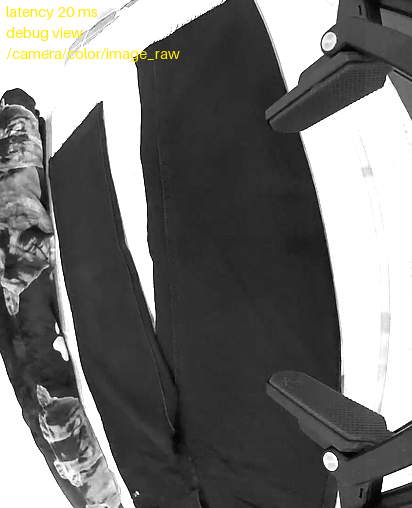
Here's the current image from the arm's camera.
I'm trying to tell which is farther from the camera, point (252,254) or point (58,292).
point (58,292)
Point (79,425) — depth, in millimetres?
434 mm
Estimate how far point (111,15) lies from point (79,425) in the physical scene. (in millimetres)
821 mm
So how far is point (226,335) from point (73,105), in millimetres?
465 mm
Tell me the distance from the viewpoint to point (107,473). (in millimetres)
431 mm
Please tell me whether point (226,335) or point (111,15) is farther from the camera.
point (111,15)
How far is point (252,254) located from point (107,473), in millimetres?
550 mm
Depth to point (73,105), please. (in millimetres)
428 mm
